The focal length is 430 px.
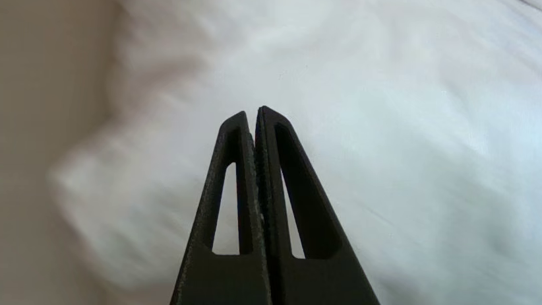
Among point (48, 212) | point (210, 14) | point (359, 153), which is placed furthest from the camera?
point (48, 212)

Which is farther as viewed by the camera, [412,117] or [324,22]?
[324,22]

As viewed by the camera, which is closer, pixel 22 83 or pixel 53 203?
pixel 53 203

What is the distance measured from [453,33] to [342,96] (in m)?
0.51

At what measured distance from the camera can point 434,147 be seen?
0.64 meters

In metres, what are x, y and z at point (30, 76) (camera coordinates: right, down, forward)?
(-0.809, -0.254, 1.344)

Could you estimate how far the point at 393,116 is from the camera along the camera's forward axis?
0.63m

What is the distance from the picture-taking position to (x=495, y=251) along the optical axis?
0.69 meters

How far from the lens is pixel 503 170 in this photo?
2.218 ft

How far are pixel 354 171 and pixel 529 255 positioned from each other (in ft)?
1.09

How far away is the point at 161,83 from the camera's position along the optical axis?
2.264 ft

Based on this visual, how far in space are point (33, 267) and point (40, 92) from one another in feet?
2.19

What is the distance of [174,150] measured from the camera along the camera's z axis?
0.56 m

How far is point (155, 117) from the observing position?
1.991 feet

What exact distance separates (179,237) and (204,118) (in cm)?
16.5

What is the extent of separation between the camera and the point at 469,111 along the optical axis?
0.71 metres

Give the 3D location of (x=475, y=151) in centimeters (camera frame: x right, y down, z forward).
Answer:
(29.4, -0.2, 66.3)

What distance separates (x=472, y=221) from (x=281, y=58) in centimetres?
36.8

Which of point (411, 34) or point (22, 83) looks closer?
point (411, 34)

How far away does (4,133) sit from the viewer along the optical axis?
1118mm

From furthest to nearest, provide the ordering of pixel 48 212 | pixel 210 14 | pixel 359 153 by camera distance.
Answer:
pixel 48 212 > pixel 210 14 > pixel 359 153

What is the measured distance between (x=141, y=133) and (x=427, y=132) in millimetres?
407

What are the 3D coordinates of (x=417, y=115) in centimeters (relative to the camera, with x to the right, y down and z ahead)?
(20.8, -5.4, 64.9)
